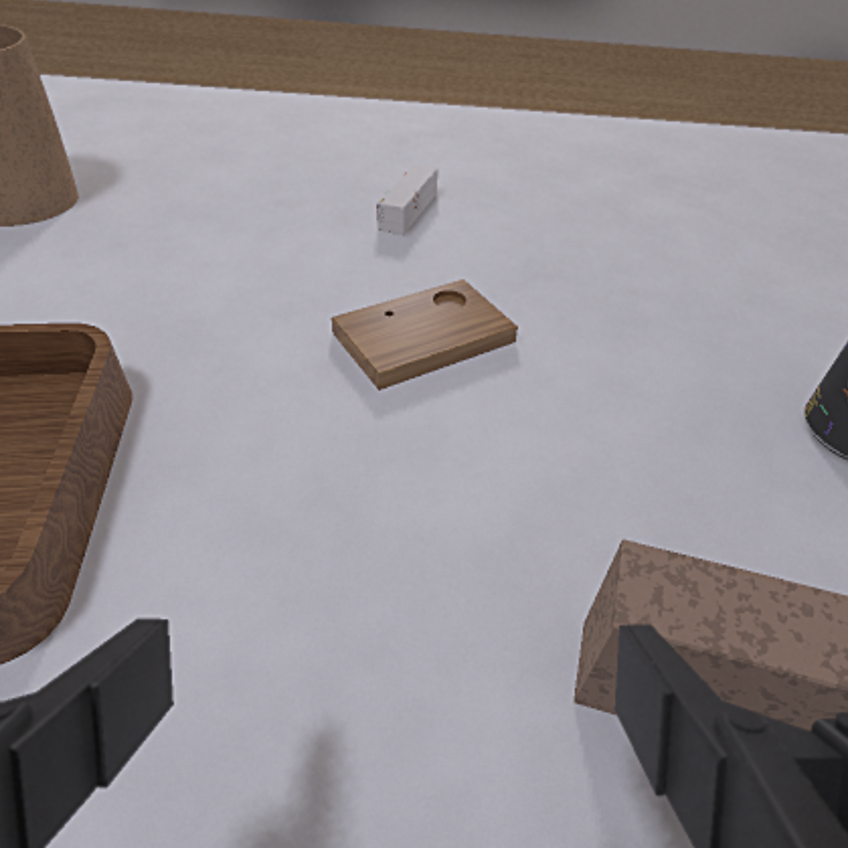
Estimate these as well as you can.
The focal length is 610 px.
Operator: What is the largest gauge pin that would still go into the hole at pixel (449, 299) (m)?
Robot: 0.020m
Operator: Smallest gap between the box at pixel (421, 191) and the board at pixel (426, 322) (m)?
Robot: 0.080m
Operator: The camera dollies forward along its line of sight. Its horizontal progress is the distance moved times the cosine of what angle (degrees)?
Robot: 44 degrees
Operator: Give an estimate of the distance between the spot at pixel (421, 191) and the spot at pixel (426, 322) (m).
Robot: 0.152m
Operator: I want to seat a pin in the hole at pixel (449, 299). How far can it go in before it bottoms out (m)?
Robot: 0.004m
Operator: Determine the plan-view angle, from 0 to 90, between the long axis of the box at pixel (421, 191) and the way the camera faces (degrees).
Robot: 18 degrees
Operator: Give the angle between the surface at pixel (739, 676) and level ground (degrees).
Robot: 90 degrees
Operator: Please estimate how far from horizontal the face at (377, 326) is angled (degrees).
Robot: 1 degree
